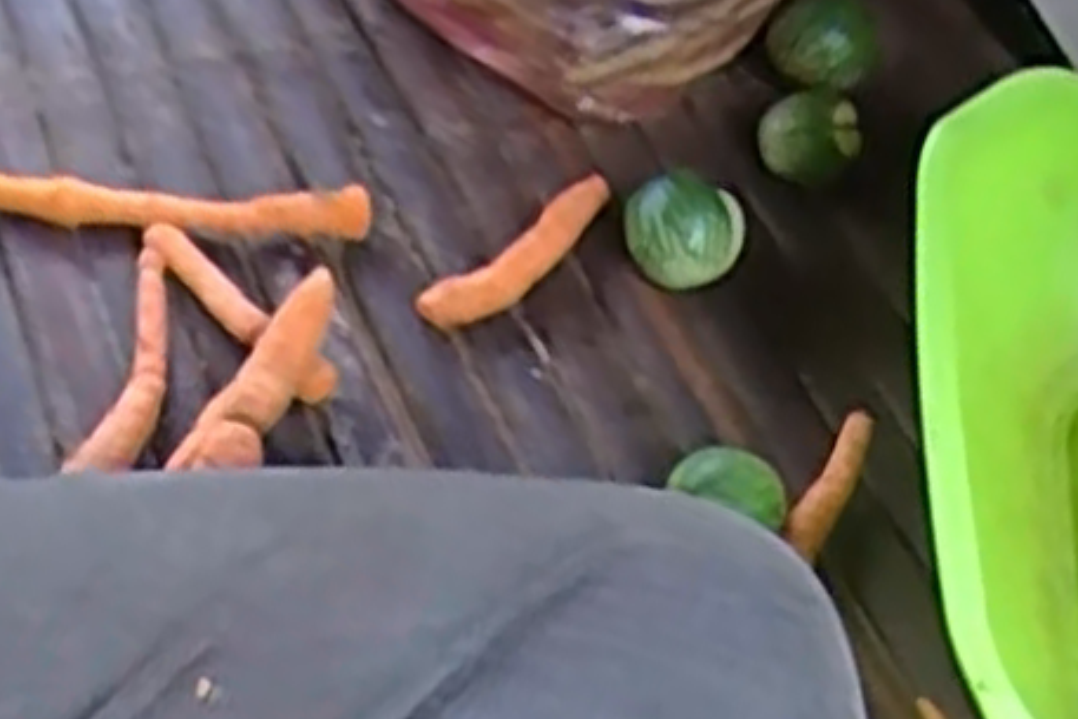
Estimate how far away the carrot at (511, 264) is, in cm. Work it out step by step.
Edges: (426, 322), (610, 190)
Physical size ~ 8.6 cm
Size in pixels = sqrt((610 - 426)**2 + (322 - 190)**2) = 226 px
Focal length ~ 1600 px
Distance from the camera = focal length * physical size / size in pixels = 1600 * 8.6 / 226 = 60.9 cm
